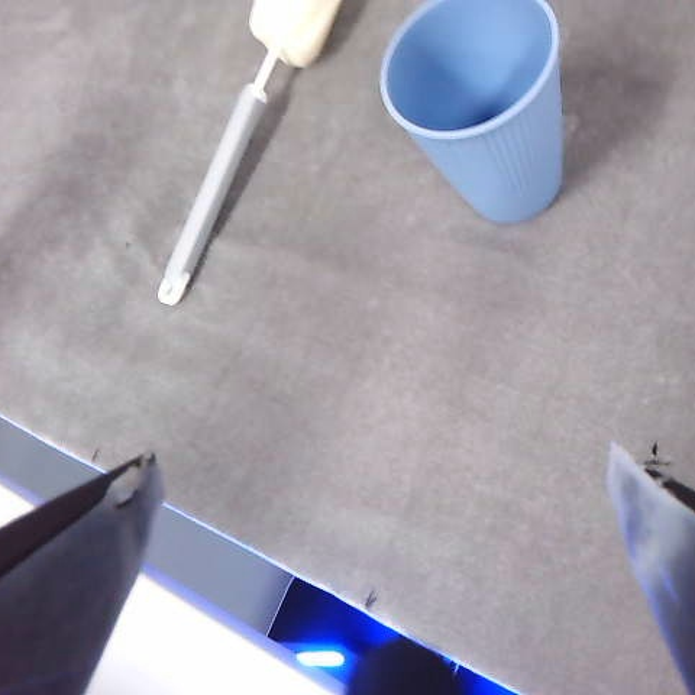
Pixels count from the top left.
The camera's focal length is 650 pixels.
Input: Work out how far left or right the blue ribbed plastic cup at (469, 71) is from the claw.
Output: It comes to 4 cm to the right.
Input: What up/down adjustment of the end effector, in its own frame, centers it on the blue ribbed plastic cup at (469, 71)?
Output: Go 8 cm up.
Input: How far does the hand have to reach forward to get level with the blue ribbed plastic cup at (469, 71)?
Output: 26 cm along the approach axis.
